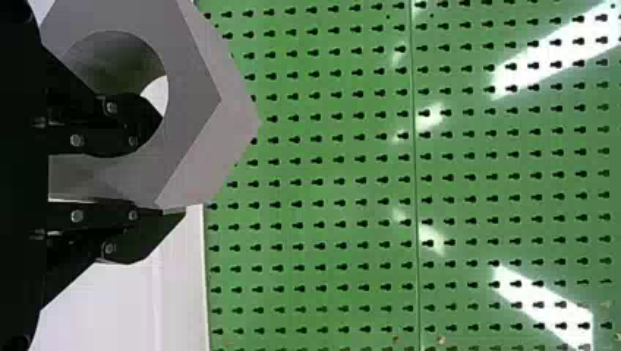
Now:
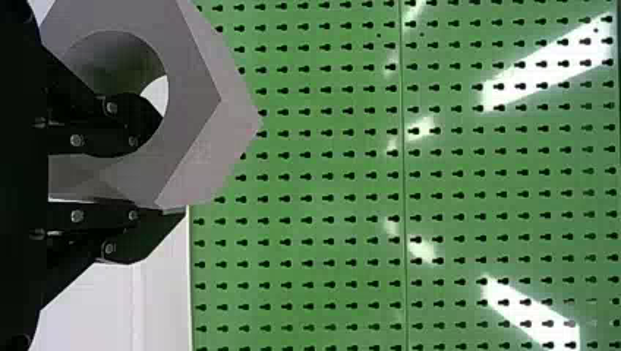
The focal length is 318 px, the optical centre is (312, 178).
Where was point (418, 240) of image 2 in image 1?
[429, 222]
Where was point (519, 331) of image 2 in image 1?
[531, 312]
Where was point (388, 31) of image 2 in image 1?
[398, 12]
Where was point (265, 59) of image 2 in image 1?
[275, 43]
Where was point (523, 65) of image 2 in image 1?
[537, 44]
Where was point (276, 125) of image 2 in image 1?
[286, 109]
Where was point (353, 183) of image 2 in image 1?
[364, 166]
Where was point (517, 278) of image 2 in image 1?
[530, 259]
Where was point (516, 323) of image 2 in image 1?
[528, 305]
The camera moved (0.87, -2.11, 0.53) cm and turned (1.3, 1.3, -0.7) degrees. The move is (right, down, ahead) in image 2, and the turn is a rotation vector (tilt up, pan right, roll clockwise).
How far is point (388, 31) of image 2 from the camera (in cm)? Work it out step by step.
Same point in image 1: (398, 12)
Lens distortion: small
Corrected for the turn = (398, 12) rotated by (-1.3, -1.3, 0.7) degrees = (391, 23)
Disparity in y = 23 - 31 = -8 px, too small to triangulate
Estimated depth ≈ 72.3 cm
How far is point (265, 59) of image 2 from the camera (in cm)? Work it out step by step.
Same point in image 1: (275, 43)
Lens distortion: small
Corrected for the turn = (275, 43) rotated by (-1.3, -1.3, 0.7) degrees = (270, 51)
Disparity in y = 51 - 59 = -8 px, too small to triangulate
Estimated depth ≈ 72.8 cm
